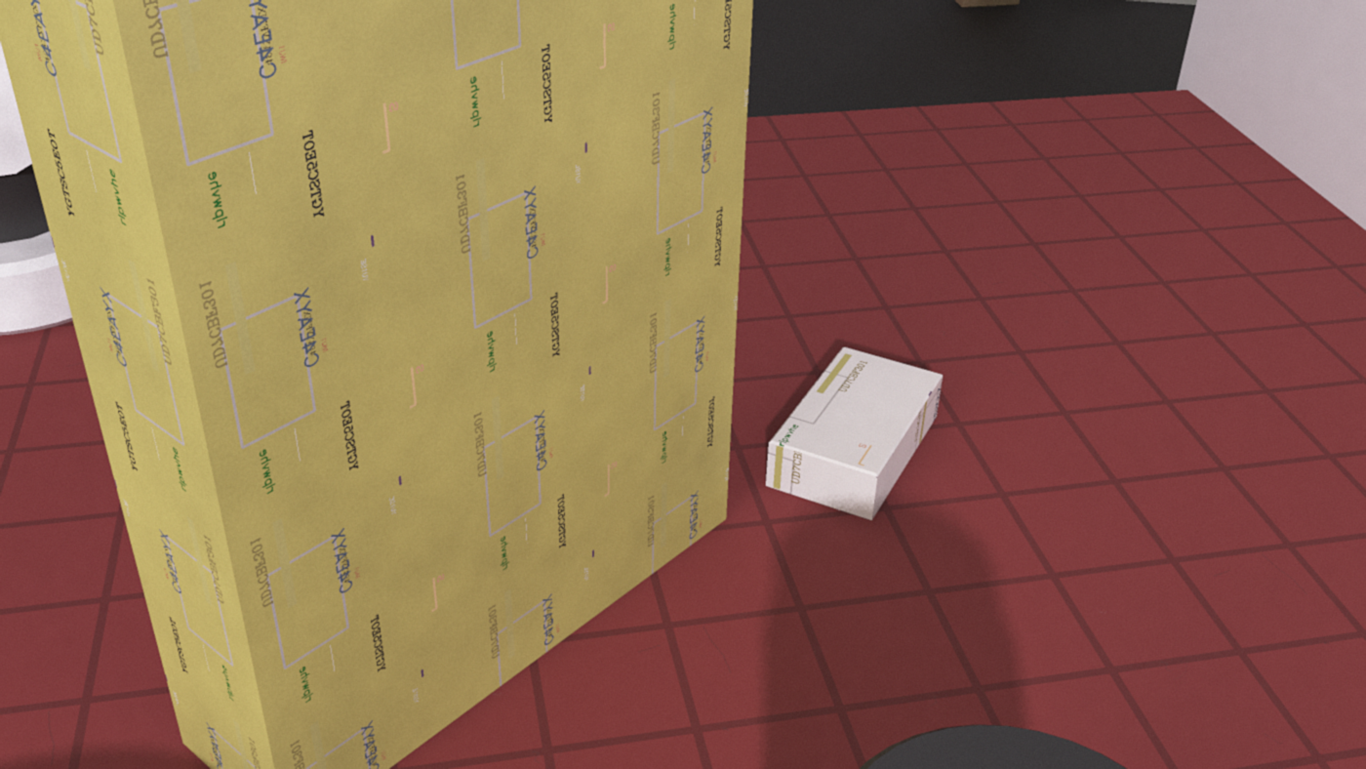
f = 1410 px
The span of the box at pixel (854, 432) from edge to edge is 4.8 centimeters.
